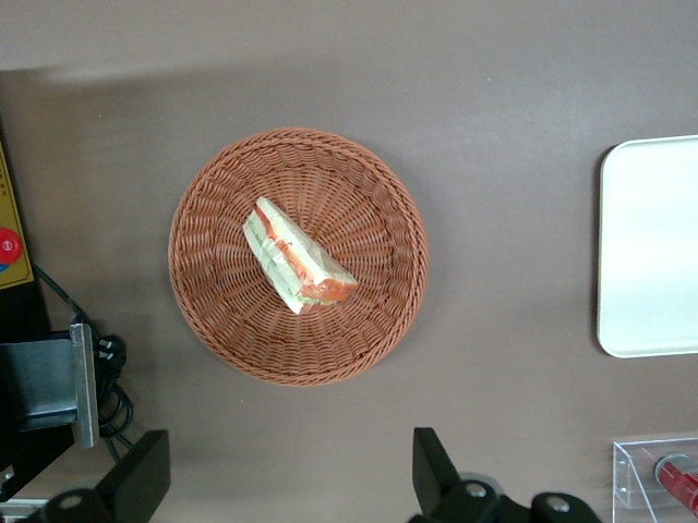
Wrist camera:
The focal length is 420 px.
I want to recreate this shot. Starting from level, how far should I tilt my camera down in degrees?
81°
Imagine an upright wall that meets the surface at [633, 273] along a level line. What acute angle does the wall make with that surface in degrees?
90°
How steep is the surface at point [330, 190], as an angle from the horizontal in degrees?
6°
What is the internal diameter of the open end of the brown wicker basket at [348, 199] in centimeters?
27.4 centimetres
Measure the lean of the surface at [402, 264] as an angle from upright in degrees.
29°
